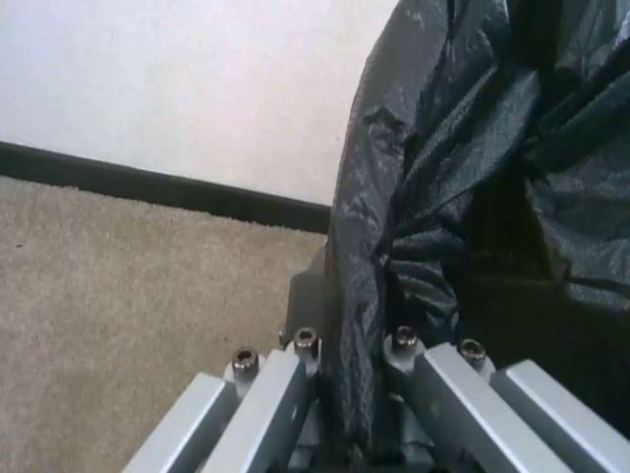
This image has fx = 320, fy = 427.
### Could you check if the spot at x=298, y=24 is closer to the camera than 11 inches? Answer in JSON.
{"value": false}

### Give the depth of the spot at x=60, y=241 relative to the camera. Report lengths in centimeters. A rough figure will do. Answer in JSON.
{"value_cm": 51}

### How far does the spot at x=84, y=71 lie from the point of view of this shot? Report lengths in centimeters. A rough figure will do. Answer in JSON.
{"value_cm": 43}

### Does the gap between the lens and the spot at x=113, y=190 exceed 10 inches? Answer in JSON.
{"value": true}

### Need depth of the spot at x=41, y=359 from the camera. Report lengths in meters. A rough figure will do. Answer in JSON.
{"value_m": 0.42}

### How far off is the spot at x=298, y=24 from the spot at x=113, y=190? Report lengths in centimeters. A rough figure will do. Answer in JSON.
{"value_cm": 40}

